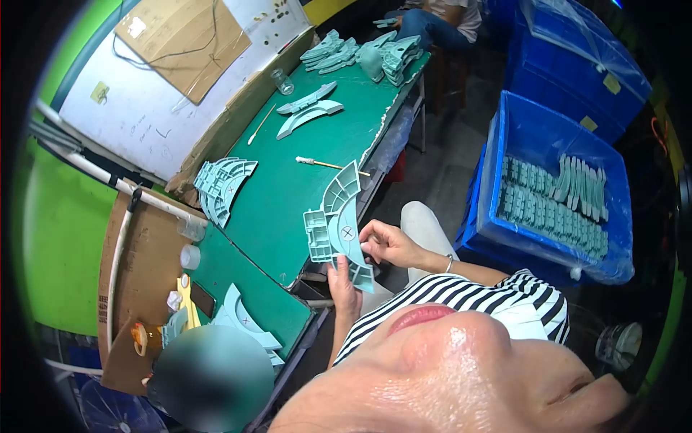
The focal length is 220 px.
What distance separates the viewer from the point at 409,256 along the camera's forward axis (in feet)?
1.229

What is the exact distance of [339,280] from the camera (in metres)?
0.403

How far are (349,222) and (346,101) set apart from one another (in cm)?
49.5

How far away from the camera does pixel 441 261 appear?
0.380 metres

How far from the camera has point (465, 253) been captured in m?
0.909

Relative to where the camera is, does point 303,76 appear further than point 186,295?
Yes

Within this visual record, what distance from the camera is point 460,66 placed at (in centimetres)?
115.3

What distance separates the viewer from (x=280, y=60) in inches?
27.36

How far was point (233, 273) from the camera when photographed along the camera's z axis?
2.027 feet

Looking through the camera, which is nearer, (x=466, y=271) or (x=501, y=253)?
(x=466, y=271)

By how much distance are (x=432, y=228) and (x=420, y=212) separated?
2.85 inches

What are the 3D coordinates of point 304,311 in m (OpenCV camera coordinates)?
(-0.127, 0.234, 0.521)

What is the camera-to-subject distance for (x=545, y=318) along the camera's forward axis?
0.143 m

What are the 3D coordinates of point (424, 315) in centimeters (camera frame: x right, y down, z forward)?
(3.6, 4.9, 10.1)

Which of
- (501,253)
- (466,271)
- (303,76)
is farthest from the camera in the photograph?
(303,76)

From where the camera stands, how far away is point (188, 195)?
658 millimetres

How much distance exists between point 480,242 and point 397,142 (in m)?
0.512

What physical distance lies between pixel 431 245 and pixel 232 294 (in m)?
0.621

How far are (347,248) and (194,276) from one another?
672 mm

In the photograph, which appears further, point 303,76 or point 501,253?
point 303,76

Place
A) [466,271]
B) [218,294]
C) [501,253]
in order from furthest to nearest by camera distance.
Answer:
[501,253] → [218,294] → [466,271]

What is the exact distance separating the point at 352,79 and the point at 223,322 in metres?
0.942

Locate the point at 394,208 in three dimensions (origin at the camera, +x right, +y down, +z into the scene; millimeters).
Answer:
(233, -65, 1281)
